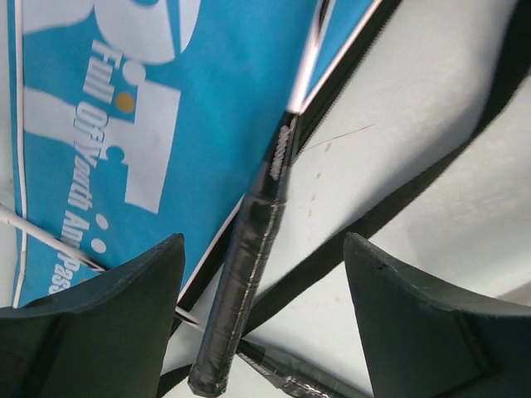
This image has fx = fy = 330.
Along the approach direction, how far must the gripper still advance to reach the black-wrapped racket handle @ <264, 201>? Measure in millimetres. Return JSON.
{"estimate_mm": 33}
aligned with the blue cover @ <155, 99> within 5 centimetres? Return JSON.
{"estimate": false}
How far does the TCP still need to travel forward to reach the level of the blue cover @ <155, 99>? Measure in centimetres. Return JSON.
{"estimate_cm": 8.6}
